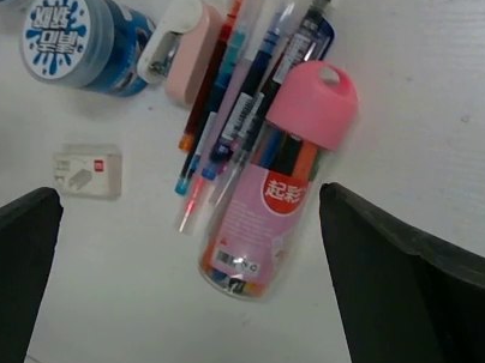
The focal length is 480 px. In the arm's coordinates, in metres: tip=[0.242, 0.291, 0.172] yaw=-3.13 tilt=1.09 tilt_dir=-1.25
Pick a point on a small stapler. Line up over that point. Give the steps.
Small stapler: pixel (185, 50)
Where the gripper would land: (303, 195)
Gap right in the image ≈ -0.073 m
Gap up in the image ≈ 0.090 m
Image right, in the arm's axes = (cos(yaw), sin(yaw)) = (cos(-3.13), sin(-3.13)) = (-1.000, -0.012)
Image up, in the arm's axes = (-sin(yaw), cos(yaw)) = (0.012, -1.000)
Move = gap right × image right + gap up × image up = -0.073 × (-1.000, -0.012) + 0.090 × (0.012, -1.000) = (0.074, -0.089) m
New position = tip + move = (0.242, 0.291) + (0.074, -0.089) = (0.316, 0.202) m
Length of the move = √(0.074² + (-0.089)²) = 0.116 m
Lined up to begin with (within 0.02 m)? 0.116 ≥ 0.02, so no
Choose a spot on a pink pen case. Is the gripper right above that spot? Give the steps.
Pink pen case: pixel (281, 185)
Where the gripper would land: (303, 195)
Gap right in the image ≈ -0.010 m
Gap up in the image ≈ 0.006 m
Image right, in the arm's axes = (cos(yaw), sin(yaw)) = (cos(-3.13), sin(-3.13)) = (-1.000, -0.012)
Image up, in the arm's axes = (-sin(yaw), cos(yaw)) = (0.012, -1.000)
Move = gap right × image right + gap up × image up = -0.010 × (-1.000, -0.012) + 0.006 × (0.012, -1.000) = (0.010, -0.006) m
New position = tip + move = (0.242, 0.291) + (0.010, -0.006) = (0.252, 0.285) m
Length of the move = √(0.010² + (-0.006)²) = 0.012 m
Lined up (within 0.02 m)? 0.012 < 0.02, so yes
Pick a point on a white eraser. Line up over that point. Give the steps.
White eraser: pixel (89, 173)
Where the gripper would land: (303, 195)
Gap right in the image ≈ -0.160 m
Gap up in the image ≈ 0.018 m
Image right, in the arm's axes = (cos(yaw), sin(yaw)) = (cos(-3.13), sin(-3.13)) = (-1.000, -0.012)
Image up, in the arm's axes = (-sin(yaw), cos(yaw)) = (0.012, -1.000)
Move = gap right × image right + gap up × image up = -0.160 × (-1.000, -0.012) + 0.018 × (0.012, -1.000) = (0.160, -0.016) m
New position = tip + move = (0.242, 0.291) + (0.160, -0.016) = (0.402, 0.275) m
Length of the move = √(0.160² + (-0.016)²) = 0.161 m
Lined up to begin with (within 0.02 m)? 0.161 ≥ 0.02, so no
